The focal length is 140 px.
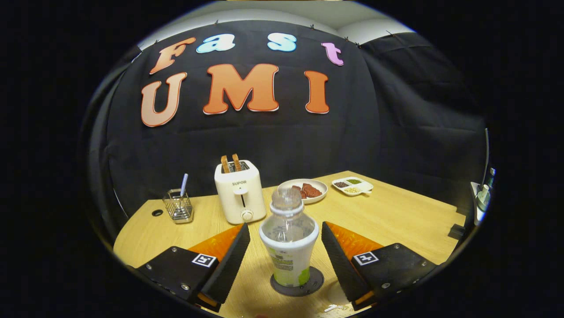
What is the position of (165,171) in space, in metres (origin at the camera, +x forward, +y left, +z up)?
(0.482, 0.539, -0.033)

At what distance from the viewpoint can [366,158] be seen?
0.897m

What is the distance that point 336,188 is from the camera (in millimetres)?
546

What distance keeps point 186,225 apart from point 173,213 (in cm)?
5.8

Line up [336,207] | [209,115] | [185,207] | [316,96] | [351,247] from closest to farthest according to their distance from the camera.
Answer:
1. [351,247]
2. [185,207]
3. [336,207]
4. [209,115]
5. [316,96]

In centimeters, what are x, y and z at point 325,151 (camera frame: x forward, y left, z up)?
(75.4, -21.7, 8.0)

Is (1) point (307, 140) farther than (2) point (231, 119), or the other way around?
(1) point (307, 140)

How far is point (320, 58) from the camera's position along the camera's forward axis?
0.625m

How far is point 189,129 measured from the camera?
1.602 feet

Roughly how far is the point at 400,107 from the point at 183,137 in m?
1.280

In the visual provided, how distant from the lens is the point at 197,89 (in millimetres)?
454

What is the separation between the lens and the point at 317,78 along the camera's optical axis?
0.645m

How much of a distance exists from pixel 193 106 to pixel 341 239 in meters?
0.669

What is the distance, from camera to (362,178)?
0.637 metres

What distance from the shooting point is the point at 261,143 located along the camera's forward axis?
0.613 metres

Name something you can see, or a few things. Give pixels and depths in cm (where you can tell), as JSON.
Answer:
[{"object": "bottle", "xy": [288, 240]}, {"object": "dark round coaster", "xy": [314, 281]}, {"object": "white toaster", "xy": [240, 192], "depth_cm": 30.6}, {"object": "plate", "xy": [315, 200], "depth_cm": 44.4}, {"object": "wire holder", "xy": [178, 207]}, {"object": "wooden bench", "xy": [396, 216], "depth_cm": 30.3}]

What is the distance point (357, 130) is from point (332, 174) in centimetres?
38.4

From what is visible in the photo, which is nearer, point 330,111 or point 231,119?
point 231,119
